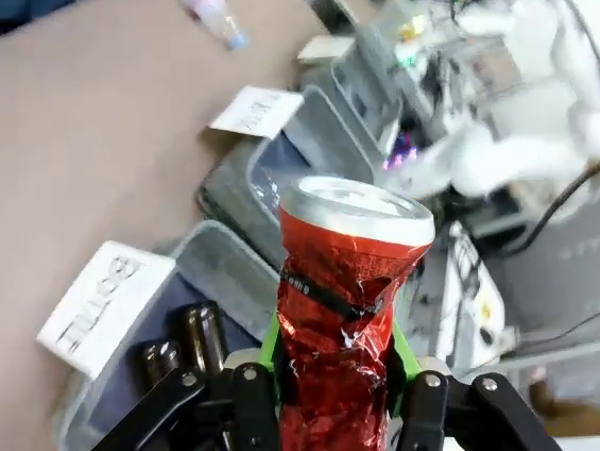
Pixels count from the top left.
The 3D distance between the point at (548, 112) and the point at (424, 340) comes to 280.5 centimeters.
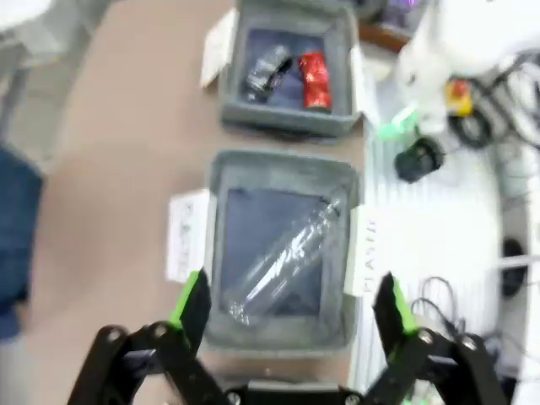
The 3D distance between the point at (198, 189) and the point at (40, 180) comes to 39.1 centimeters.
